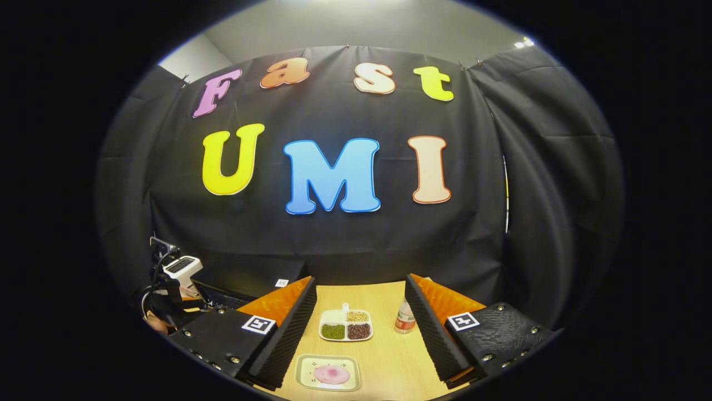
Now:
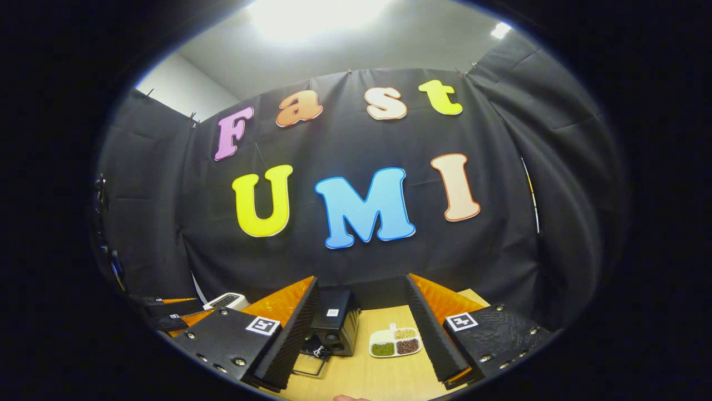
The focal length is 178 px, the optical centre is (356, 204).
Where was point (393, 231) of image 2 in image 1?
[357, 203]
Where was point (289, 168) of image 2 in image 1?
[261, 127]
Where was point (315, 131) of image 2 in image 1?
[296, 95]
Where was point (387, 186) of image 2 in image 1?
[358, 156]
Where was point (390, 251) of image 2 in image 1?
[351, 224]
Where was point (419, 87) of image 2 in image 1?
[414, 70]
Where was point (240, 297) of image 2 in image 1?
[195, 261]
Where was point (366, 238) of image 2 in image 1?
[328, 207]
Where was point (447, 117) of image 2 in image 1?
[435, 101]
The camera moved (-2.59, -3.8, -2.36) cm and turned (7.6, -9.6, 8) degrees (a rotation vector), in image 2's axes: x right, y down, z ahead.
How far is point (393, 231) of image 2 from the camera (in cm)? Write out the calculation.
In image 1: (357, 203)
Lens distortion: small
With the camera's turn undone = (357, 203) rotated by (-7.6, 9.6, -8) degrees = (389, 225)
Parallax in y = 225 - 231 = -6 px, too small to triangulate
Depth by eye ≈ 60.6 cm
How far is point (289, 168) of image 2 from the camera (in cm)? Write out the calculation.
In image 1: (261, 127)
Lens distortion: too large to triangulate
Depth by eye ≈ 65.8 cm
